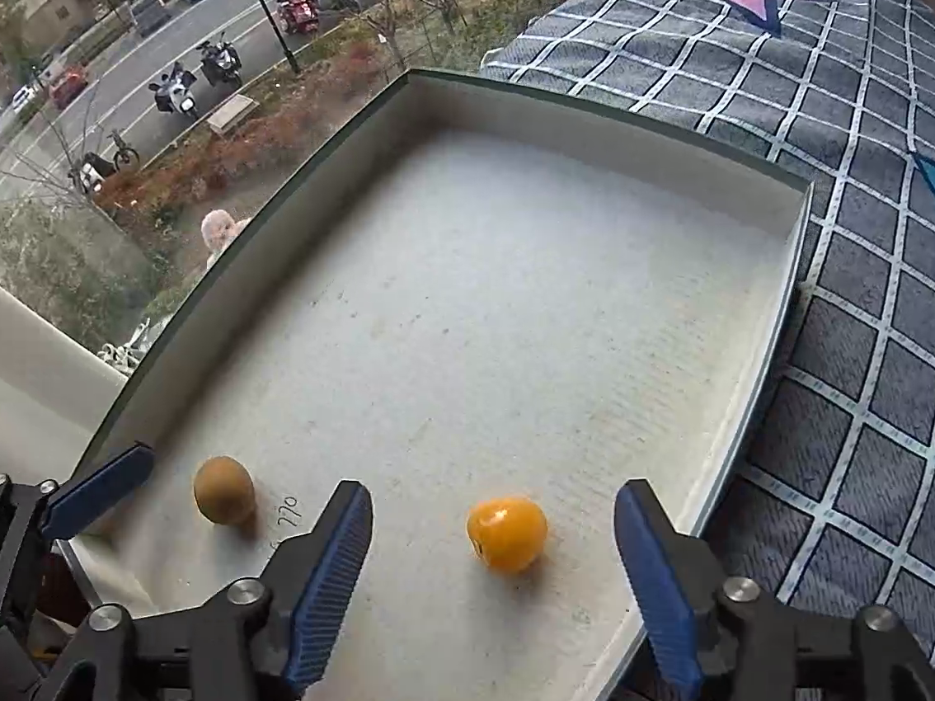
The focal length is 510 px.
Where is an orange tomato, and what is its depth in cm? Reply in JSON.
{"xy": [505, 533], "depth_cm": 14.0}
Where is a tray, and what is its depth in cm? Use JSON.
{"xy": [791, 261], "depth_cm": 15.4}
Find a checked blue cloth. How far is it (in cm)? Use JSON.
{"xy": [874, 73], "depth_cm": 23.6}
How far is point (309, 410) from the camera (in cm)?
19.0
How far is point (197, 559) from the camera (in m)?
0.169
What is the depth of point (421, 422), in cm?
18.0
